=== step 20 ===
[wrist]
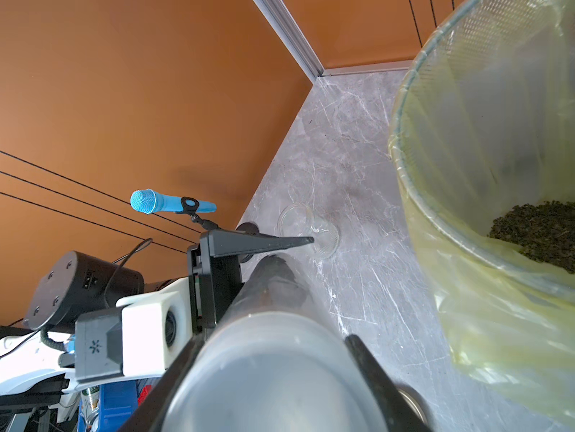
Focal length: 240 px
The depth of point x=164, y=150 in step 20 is 61.0 cm.
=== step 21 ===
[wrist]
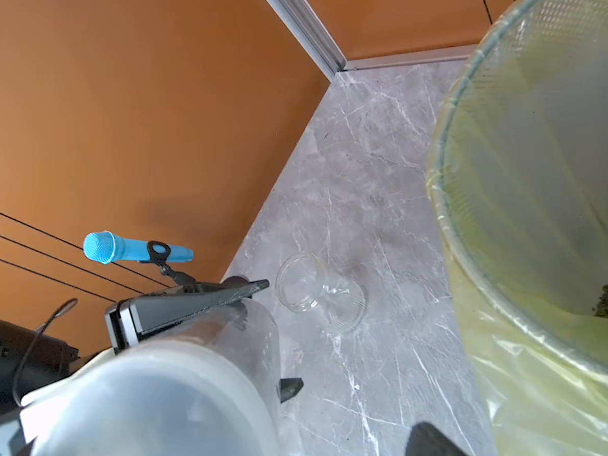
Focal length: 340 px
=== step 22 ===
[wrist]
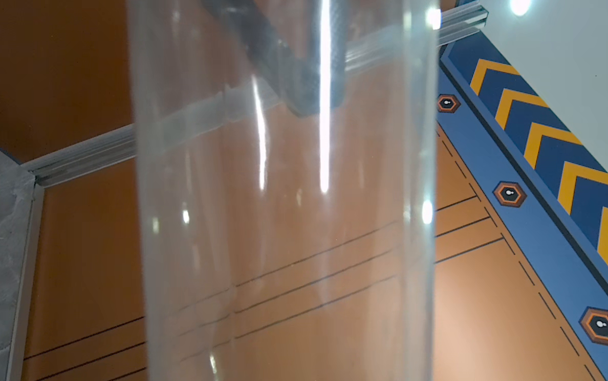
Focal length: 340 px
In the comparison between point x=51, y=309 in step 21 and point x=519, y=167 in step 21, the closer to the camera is point x=519, y=167 in step 21.
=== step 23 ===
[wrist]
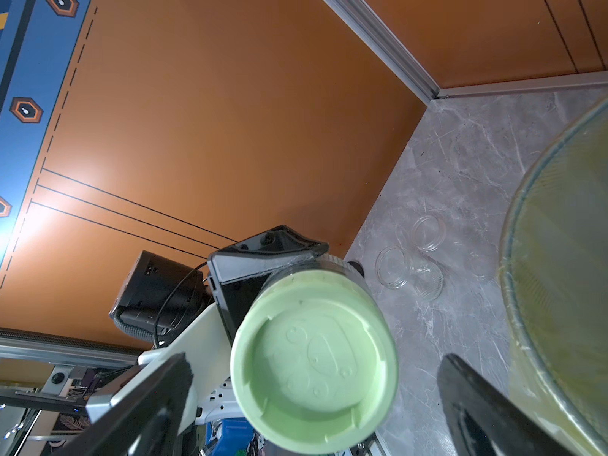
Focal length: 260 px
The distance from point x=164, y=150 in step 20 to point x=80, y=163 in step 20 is 17.8 cm.
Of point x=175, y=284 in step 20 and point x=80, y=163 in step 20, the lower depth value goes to point x=175, y=284 in step 20.
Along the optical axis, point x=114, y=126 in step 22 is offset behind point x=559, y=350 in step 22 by 25.9 cm.
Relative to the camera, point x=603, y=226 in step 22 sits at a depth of 49.5 cm.
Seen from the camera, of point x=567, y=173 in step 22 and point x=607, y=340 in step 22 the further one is point x=567, y=173 in step 22.
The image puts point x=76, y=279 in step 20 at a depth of 17.6 cm.
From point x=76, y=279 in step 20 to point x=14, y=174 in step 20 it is 49.1 cm.
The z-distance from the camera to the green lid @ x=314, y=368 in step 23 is 12.3 cm.
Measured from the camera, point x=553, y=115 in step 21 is 28.3 cm away.
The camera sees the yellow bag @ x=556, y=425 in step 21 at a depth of 15.6 cm.
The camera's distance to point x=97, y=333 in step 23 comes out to 69.3 cm.
